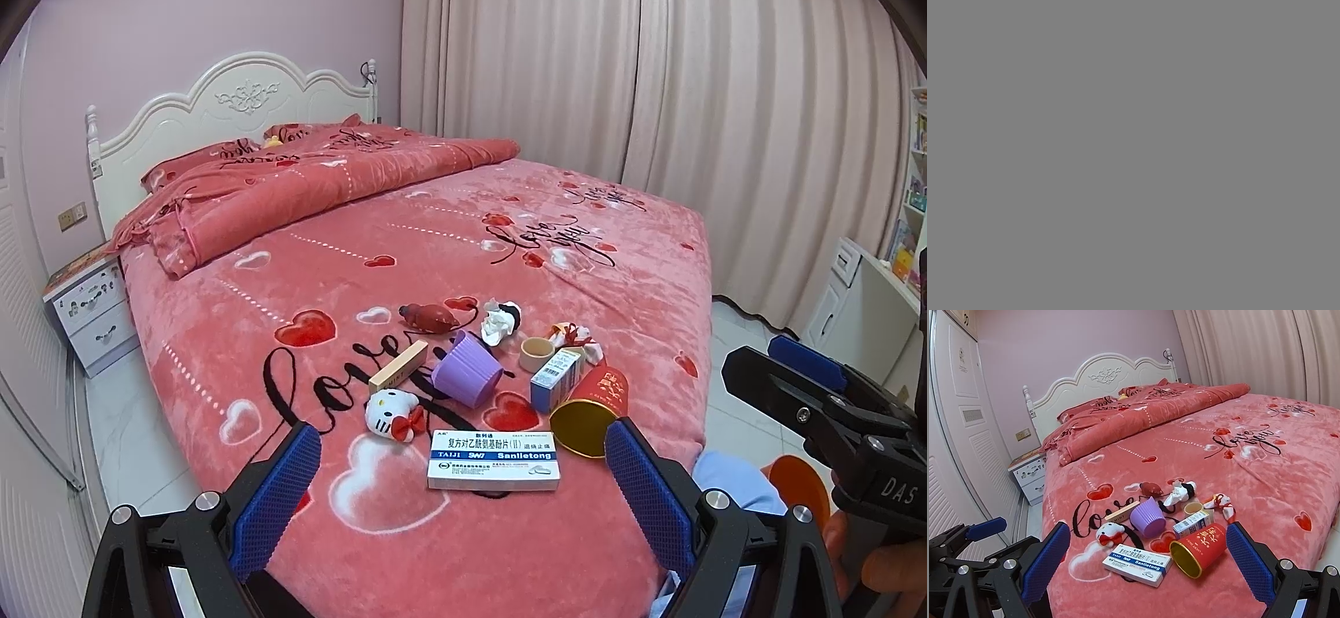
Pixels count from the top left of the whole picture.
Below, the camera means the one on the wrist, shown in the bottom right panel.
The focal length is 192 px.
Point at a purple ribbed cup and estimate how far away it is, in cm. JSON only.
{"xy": [1148, 519], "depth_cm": 35.7}
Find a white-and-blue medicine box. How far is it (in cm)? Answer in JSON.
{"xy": [1137, 565], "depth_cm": 29.1}
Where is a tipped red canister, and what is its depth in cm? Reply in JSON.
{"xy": [1197, 550], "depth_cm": 24.6}
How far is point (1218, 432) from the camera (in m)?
0.809
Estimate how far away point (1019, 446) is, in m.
1.799
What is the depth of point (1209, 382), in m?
2.135
